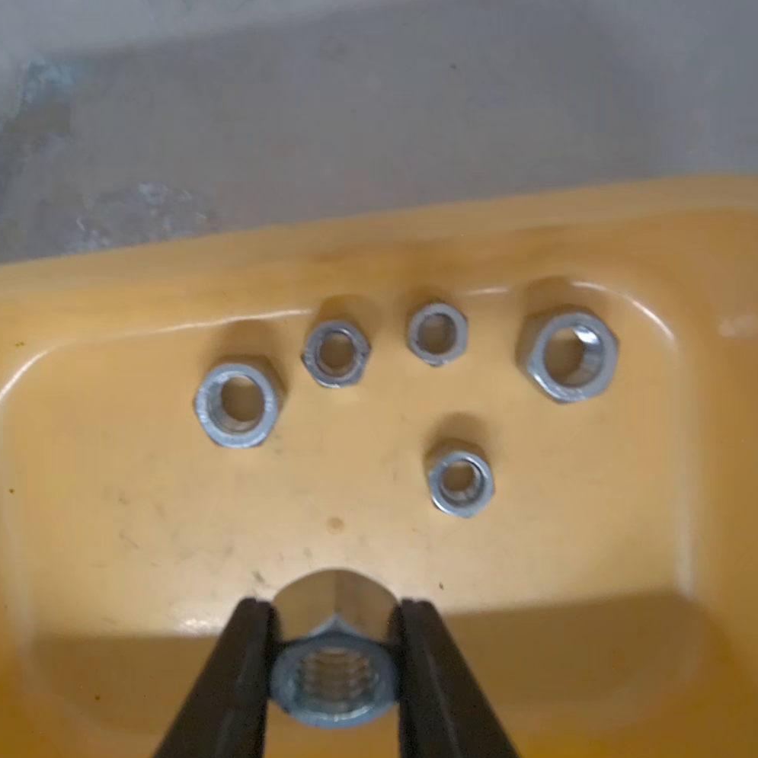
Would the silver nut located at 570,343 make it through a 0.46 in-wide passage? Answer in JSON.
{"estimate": false}
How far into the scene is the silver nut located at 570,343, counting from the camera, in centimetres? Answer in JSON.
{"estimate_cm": 15.3}
